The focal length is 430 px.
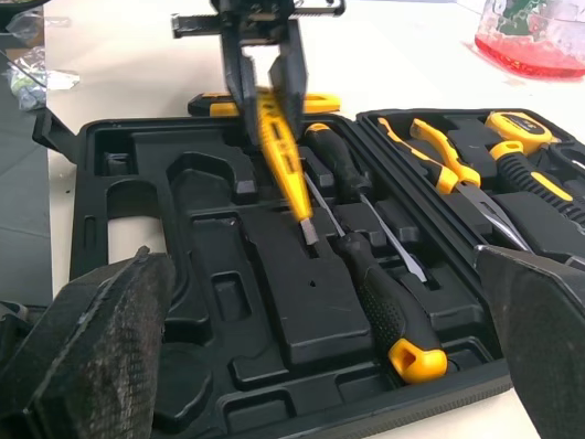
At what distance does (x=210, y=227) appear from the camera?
0.789 feet

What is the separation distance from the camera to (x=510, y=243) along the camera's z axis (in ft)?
0.765

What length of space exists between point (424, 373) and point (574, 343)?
115 mm

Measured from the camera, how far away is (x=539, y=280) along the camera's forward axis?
0.075 meters

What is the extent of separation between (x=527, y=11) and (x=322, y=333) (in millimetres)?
623

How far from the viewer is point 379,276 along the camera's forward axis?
0.205m

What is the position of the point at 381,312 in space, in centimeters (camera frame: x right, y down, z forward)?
(3.9, 4.1, 19.0)

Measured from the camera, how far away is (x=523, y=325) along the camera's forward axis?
8.0 centimetres

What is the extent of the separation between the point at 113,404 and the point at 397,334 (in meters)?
0.139

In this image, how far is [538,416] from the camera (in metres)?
0.076

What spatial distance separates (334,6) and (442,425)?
9.22 inches

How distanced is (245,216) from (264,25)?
0.393ft

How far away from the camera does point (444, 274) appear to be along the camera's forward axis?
218 mm

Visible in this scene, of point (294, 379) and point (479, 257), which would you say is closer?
point (479, 257)

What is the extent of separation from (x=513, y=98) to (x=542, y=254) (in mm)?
340

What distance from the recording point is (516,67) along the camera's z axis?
0.589 metres

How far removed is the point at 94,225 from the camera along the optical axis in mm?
204

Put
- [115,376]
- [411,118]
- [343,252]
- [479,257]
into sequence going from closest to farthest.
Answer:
[115,376]
[479,257]
[343,252]
[411,118]

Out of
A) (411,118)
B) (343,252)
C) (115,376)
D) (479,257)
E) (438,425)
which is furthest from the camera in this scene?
(411,118)

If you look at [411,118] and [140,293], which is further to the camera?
[411,118]

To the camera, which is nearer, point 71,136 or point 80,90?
point 71,136

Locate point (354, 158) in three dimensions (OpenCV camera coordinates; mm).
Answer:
(42, -42, 297)

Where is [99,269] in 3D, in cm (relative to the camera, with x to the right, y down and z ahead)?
(-3.6, 0.9, 8.0)
